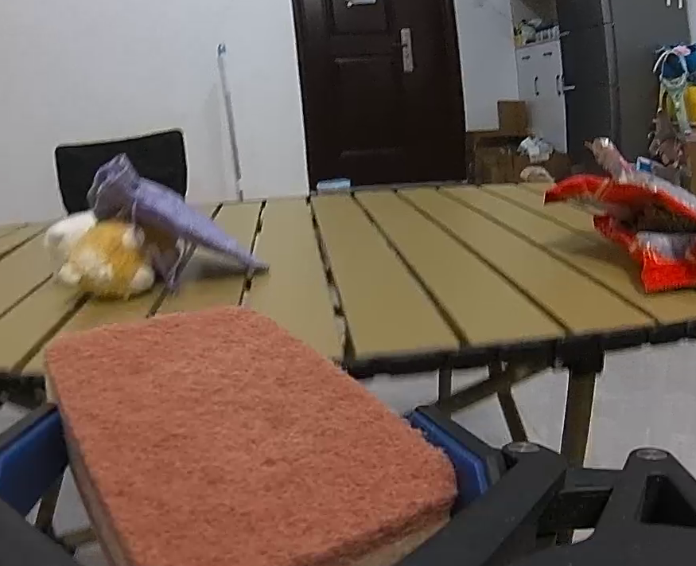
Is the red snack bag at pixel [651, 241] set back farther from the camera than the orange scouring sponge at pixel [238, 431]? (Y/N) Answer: Y
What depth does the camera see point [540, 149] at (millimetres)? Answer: Point [540, 149] sits about 3648 mm away.
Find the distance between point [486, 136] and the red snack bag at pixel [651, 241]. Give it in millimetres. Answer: Estimated: 3976 mm.
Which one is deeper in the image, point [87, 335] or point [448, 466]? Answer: It's point [87, 335].
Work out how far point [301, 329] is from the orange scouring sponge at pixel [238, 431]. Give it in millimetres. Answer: About 216 mm apart.
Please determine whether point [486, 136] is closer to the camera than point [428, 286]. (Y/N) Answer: N
